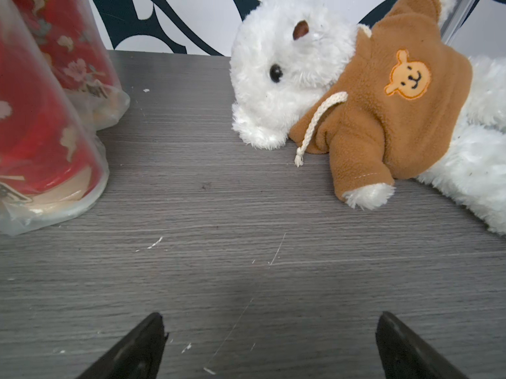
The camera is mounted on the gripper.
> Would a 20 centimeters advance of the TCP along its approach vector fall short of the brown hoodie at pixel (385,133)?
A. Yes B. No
B
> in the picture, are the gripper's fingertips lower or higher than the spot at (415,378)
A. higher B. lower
A
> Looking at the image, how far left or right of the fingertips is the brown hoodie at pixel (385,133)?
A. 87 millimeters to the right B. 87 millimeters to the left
A
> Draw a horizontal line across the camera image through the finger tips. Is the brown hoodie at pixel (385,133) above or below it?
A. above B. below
A
